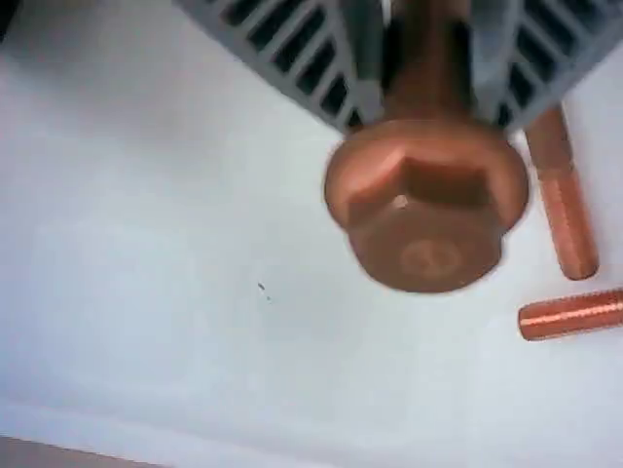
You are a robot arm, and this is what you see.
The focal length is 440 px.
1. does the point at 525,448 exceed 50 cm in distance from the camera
no
